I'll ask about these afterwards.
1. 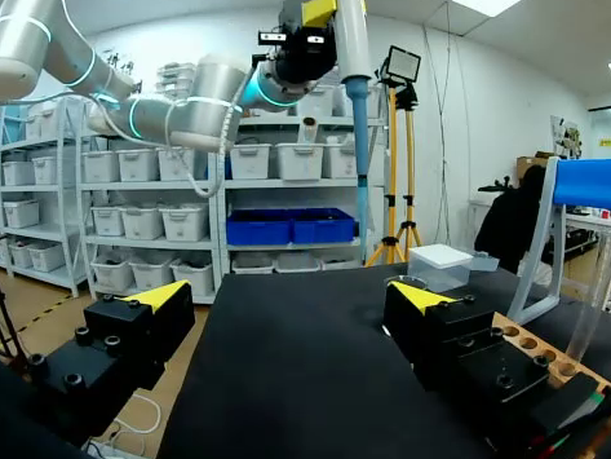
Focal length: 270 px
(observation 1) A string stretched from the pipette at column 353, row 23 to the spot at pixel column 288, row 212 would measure 2.11 m.
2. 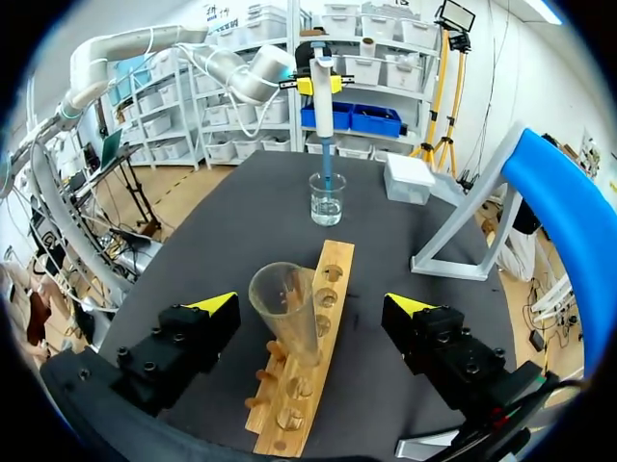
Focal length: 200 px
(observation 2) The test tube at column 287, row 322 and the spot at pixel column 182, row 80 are 2.89 m apart.
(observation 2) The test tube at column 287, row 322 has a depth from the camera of 0.06 m.
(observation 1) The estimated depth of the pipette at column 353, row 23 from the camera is 0.17 m.
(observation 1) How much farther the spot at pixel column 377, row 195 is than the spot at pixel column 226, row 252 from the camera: 0.50 m.
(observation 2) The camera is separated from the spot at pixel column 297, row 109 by 1.56 m.
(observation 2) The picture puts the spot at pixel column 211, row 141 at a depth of 2.20 m.
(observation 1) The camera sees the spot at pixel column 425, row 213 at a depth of 2.46 m.
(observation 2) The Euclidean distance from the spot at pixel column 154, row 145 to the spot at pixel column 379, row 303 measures 3.58 m.
